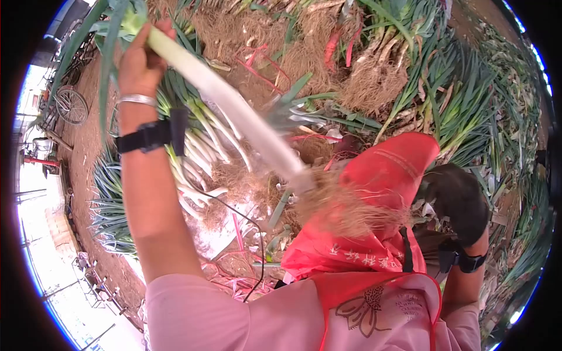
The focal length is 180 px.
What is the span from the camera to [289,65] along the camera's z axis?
0.628 meters

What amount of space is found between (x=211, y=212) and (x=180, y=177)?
0.226 m

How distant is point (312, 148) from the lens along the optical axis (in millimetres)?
752

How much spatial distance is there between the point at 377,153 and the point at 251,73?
69.4 cm

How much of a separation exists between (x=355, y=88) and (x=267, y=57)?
0.405m

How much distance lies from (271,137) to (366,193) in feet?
0.626

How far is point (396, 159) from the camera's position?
0.994 ft

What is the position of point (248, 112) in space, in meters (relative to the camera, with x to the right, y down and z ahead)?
(-0.043, -0.065, 0.196)

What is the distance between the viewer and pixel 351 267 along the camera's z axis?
284 millimetres

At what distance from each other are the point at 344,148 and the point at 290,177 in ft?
1.771

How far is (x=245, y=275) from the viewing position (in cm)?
81.3

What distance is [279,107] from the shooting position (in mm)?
746

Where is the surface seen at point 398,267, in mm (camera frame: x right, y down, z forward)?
(225, 197, 268)

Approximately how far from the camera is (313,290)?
21.2 centimetres

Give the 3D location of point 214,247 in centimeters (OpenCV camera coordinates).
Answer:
(-37.4, 40.6, 81.8)

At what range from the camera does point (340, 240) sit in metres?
0.292

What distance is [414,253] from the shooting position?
0.353 metres

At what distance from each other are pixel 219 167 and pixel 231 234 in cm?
32.3

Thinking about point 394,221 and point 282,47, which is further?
point 282,47
